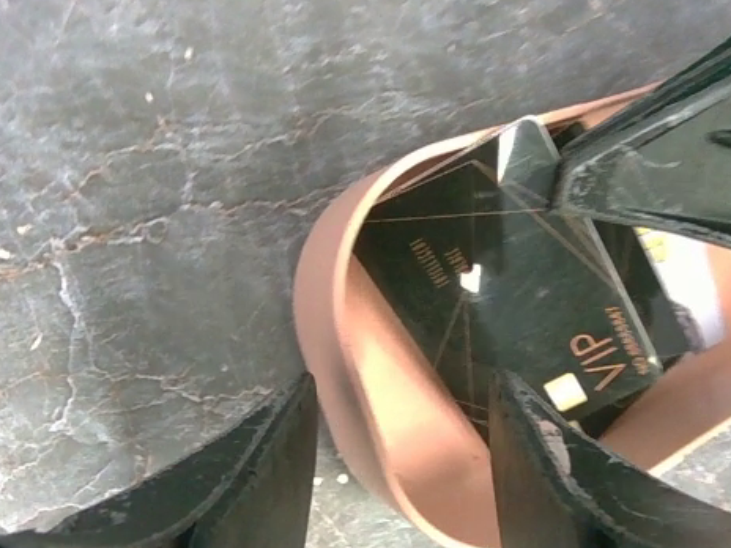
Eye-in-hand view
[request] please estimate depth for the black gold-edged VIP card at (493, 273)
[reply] Around 17.1 cm
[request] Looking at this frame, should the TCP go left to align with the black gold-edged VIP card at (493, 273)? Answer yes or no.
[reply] No
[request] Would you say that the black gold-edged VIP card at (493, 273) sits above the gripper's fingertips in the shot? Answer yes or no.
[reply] Yes
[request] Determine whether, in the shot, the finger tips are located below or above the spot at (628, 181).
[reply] Below
